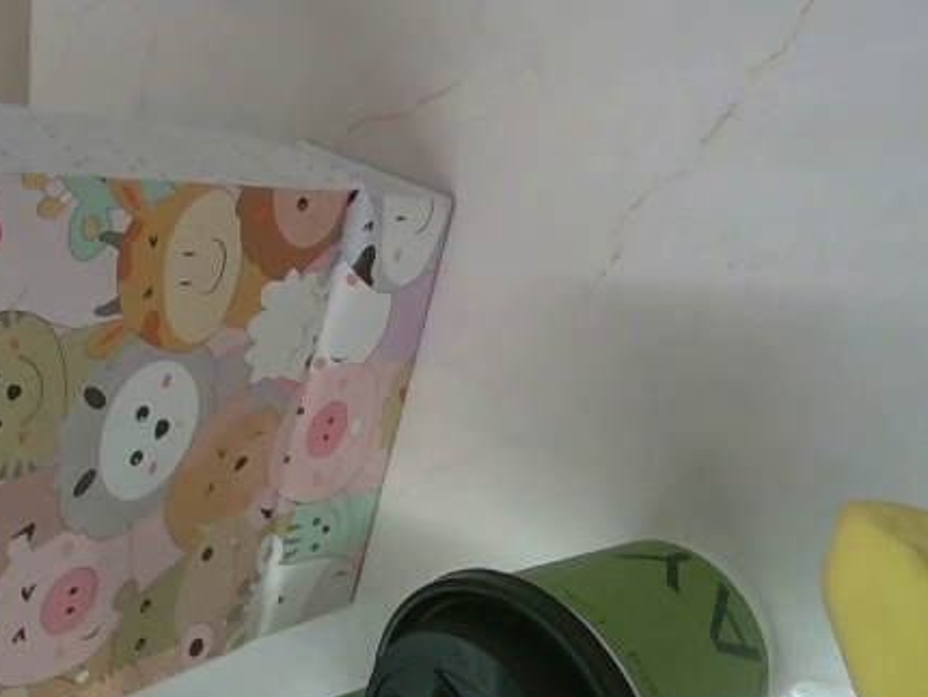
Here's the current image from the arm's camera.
What distance is the cartoon-animal gift bag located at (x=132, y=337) from the robot's fingertips? (in inches) -> 8 inches
